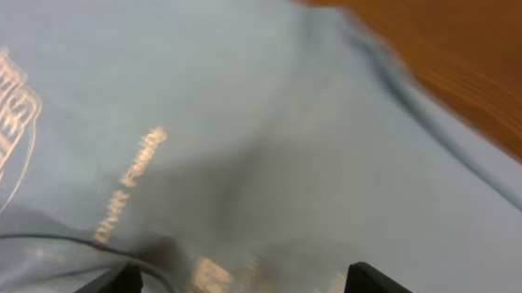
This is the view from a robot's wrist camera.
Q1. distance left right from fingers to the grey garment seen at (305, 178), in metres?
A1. right 0.034 metres

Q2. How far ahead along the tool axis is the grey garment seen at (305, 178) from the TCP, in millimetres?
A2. roughly 78 millimetres

